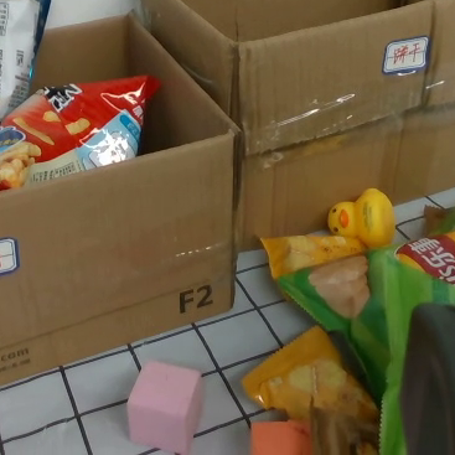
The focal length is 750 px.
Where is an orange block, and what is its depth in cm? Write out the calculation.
Position in the image: (270, 437)
Endpoints: (252, 437), (310, 437)
Span in the image = 310 - 252 = 58 px
Physical span ≈ 3.2 cm
Depth = focal length · physical span / span in the image = 750 · 3.2 / 58 = 41.4 cm
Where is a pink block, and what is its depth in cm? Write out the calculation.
Position in the image: (166, 398)
Endpoints: (129, 397), (200, 415)
Span in the image = √((200 - 129)² + (415 - 397)²) = 73 px
Physical span ≈ 4.5 cm
Depth = focal length · physical span / span in the image = 750 · 4.5 / 73 = 46.2 cm
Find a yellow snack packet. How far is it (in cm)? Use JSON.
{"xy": [304, 377], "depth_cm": 45.7}
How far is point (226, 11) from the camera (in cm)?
66.3
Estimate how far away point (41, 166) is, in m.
0.47
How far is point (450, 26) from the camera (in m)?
0.53
